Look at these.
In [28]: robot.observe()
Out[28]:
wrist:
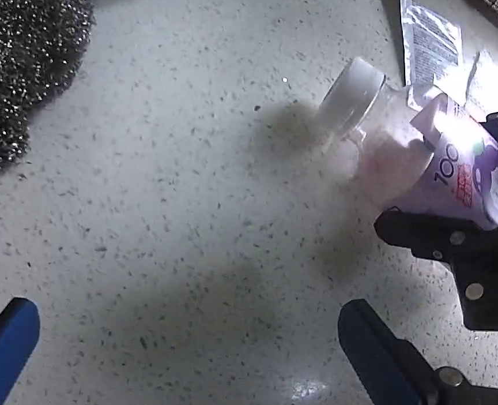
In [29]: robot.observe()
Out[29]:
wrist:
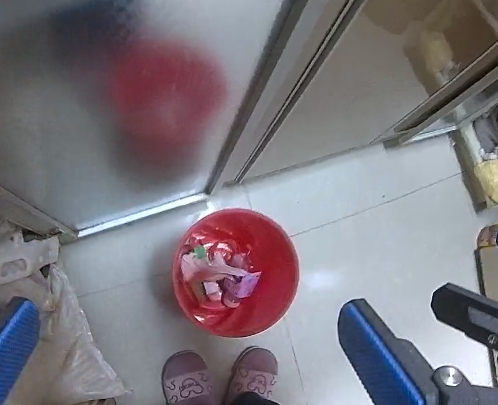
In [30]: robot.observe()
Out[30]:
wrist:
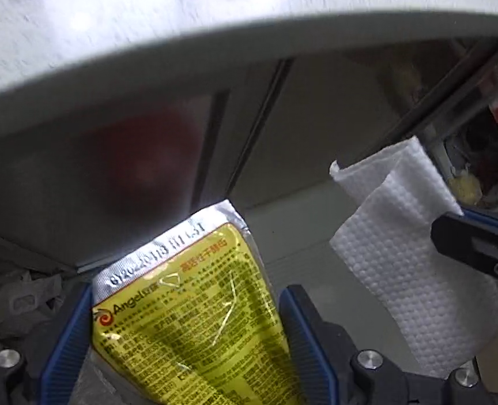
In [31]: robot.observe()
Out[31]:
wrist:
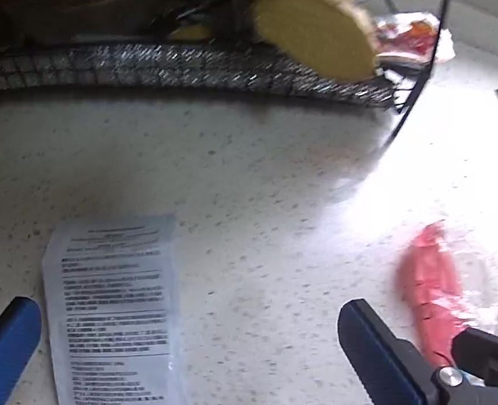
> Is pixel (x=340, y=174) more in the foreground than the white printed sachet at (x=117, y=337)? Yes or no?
no
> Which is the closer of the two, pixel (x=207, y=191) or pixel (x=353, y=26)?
pixel (x=353, y=26)
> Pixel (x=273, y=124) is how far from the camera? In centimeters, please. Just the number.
19.6
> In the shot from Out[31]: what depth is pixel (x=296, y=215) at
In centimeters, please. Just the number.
17.2
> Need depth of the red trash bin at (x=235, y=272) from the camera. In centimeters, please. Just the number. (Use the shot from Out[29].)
72.4
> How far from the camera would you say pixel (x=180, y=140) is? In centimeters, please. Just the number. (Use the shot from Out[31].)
18.4
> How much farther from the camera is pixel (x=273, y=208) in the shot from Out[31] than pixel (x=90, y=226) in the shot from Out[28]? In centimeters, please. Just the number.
3.1
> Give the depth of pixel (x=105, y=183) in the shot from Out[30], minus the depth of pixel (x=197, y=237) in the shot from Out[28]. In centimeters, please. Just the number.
23.1
